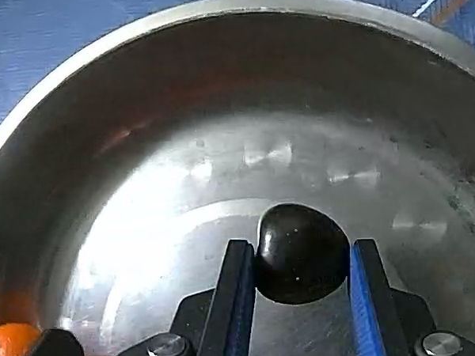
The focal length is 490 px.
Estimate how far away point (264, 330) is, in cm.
14.9
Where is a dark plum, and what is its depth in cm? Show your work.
Position in the image: (302, 253)
Endpoints: (296, 304), (308, 207)
Apparent size = √((308 - 296)² + (304 - 207)²) = 98 px
Physical size ≈ 2.5 cm
Distance from the camera = focal length × physical size / apparent size = 490 × 2.5 / 98 = 12.5 cm
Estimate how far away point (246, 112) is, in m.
0.167
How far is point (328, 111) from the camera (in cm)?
15.7
